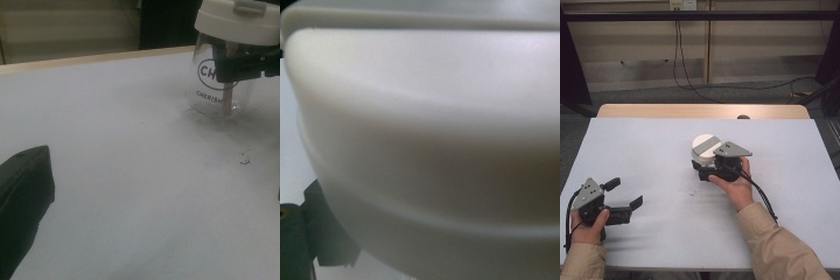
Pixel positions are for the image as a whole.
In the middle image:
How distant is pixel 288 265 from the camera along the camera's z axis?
0.050m

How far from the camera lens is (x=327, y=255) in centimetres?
7.3

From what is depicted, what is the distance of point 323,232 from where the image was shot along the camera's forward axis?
73 millimetres

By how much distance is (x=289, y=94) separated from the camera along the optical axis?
311 mm

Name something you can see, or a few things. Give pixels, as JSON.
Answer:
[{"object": "lid", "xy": [483, 117]}]
